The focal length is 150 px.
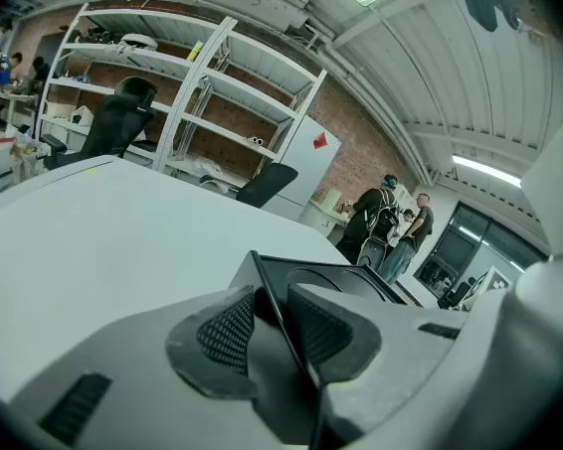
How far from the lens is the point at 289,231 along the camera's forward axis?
485mm

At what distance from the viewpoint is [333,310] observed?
7.5 cm

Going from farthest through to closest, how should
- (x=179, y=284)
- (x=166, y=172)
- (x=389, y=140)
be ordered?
(x=389, y=140) > (x=166, y=172) > (x=179, y=284)

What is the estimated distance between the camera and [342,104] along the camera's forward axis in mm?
1796

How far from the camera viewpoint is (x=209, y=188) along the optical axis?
3.765 feet

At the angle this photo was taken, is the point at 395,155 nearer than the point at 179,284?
No

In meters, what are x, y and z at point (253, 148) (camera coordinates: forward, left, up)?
(1.202, 0.244, 0.670)

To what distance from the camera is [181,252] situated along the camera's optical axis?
0.641ft

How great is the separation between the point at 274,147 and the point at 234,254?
1.66 m

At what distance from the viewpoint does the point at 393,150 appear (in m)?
2.46

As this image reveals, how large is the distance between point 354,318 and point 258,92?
4.847 ft

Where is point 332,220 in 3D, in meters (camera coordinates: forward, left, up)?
(2.053, -0.713, 0.064)

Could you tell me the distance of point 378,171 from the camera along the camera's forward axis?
259.3cm

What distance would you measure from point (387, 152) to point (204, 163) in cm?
318.3

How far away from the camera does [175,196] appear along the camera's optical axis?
0.990ft

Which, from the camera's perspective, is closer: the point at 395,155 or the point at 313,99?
the point at 313,99

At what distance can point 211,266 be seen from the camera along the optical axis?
0.21 meters

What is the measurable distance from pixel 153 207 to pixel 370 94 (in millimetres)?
2696

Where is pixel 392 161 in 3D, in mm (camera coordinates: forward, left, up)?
(2584, -2314, 1267)

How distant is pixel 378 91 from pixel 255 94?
221.4 cm

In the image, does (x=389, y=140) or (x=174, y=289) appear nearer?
(x=174, y=289)

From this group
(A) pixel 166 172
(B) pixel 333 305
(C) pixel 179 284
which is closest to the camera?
(B) pixel 333 305

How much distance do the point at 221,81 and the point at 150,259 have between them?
4.904ft
